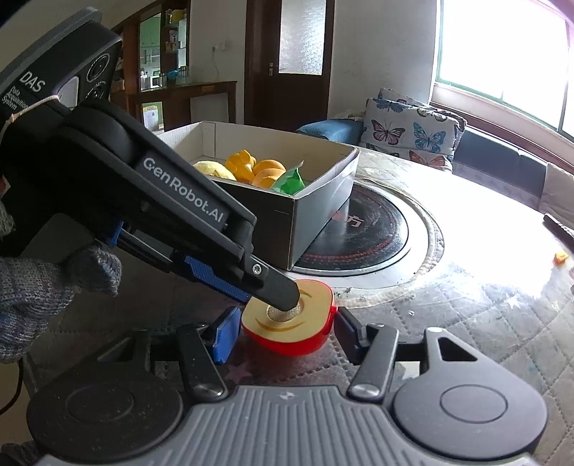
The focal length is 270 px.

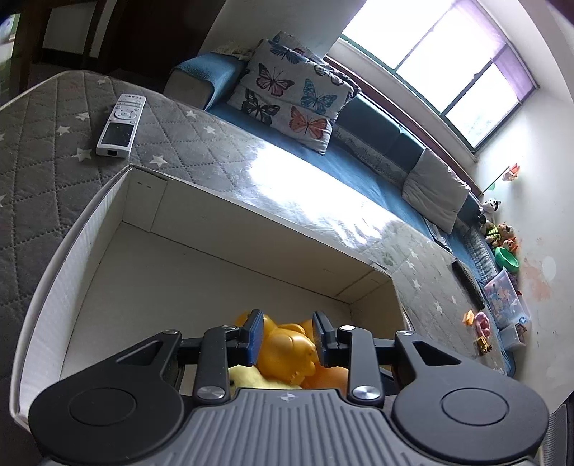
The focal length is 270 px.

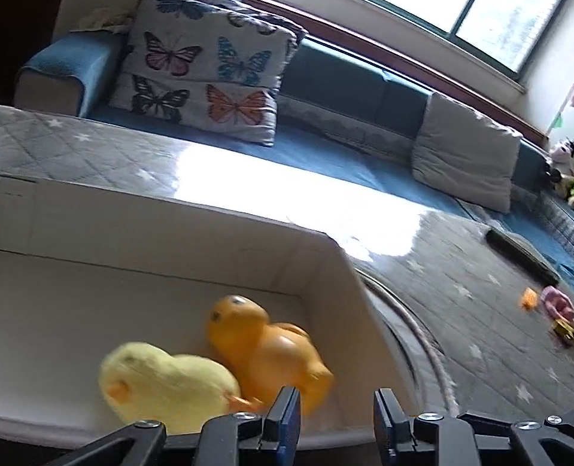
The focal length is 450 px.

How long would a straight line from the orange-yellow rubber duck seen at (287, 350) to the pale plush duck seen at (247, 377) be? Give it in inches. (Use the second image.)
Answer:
1.4 inches
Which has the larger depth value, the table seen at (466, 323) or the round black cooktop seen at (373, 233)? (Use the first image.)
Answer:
the round black cooktop
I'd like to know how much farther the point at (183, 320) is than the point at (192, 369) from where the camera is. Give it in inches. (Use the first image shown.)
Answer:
4.5 inches
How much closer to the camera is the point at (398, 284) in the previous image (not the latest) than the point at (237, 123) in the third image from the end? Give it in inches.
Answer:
79.2 inches
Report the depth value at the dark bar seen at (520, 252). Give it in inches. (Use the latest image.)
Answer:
27.8 inches
